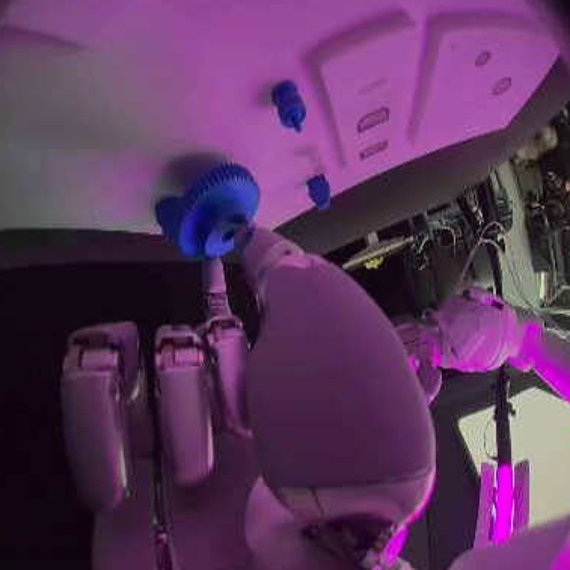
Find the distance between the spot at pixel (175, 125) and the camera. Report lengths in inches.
3.1 in
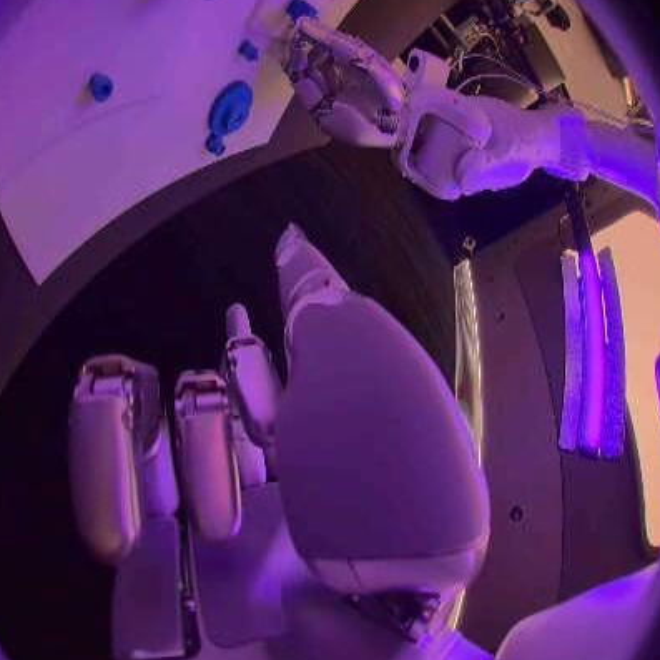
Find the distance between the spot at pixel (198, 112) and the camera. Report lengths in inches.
6.5 in
